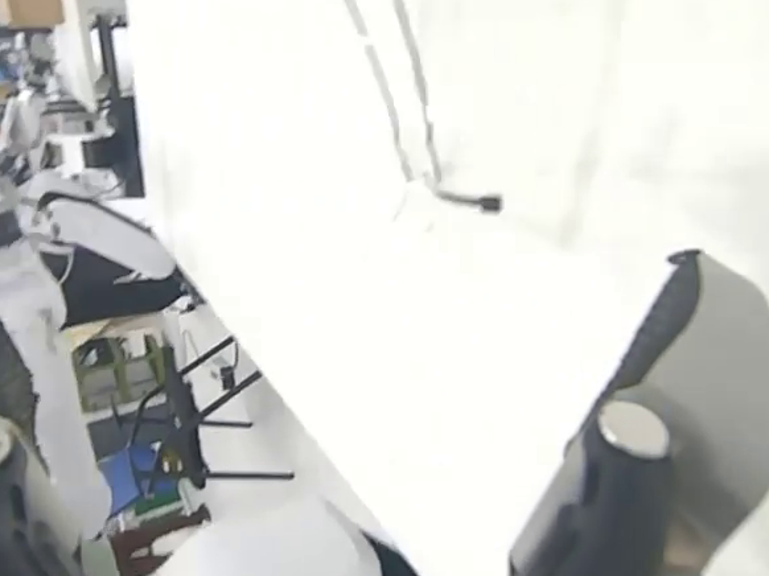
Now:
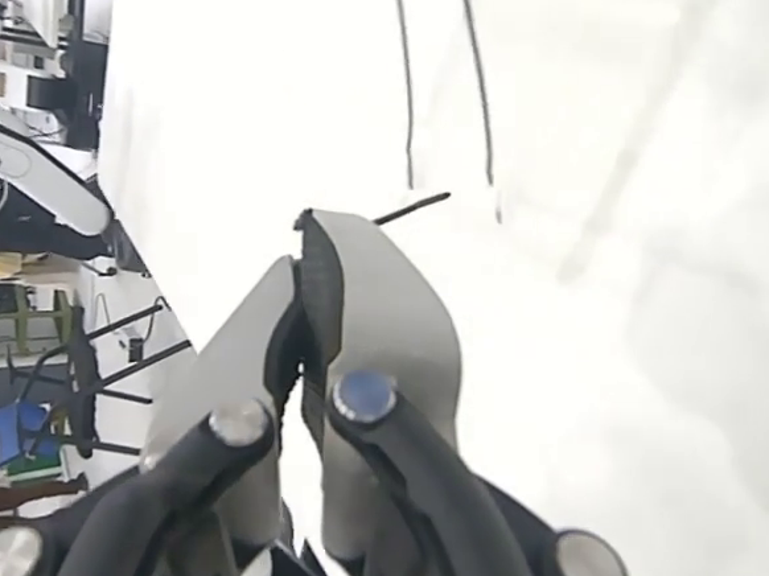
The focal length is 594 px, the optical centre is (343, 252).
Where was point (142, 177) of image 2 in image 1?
[186, 218]
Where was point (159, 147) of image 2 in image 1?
[194, 187]
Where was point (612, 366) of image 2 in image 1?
[620, 326]
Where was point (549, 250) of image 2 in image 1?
[541, 220]
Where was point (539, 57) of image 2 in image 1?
[494, 32]
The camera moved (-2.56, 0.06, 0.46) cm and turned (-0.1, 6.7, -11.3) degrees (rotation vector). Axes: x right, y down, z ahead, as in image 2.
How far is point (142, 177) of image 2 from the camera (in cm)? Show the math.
In image 1: (186, 218)
Lens distortion: small
With the camera's turn undone = (186, 218) rotated by (0.1, -6.7, 11.3) degrees = (120, 177)
Shift in x = 120 - 142 = -22 px
Pixels from centre = 120 - 343 = -223 px
Depth = (focal length * move right - pixels from centre * move ahead) / shift = (594 * (-2.56) - (-223) * 0.46) / (-22) = (-1520.64 - (-102.58)) / (-22) = -1418.06 / (-22) = 64.5 cm
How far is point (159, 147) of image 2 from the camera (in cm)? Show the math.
In image 1: (194, 187)
Lens distortion: small
With the camera's turn undone = (194, 187) rotated by (0.1, -6.7, 11.3) degrees = (135, 148)
Shift in x = 135 - 159 = -24 px
Pixels from centre = 135 - 343 = -208 px
Depth = (focal length * move right - pixels from centre * move ahead) / shift = (594 * (-2.56) - (-208) * 0.46) / (-24) = (-1520.64 - (-95.68)) / (-24) = -1424.96 / (-24) = 59.4 cm
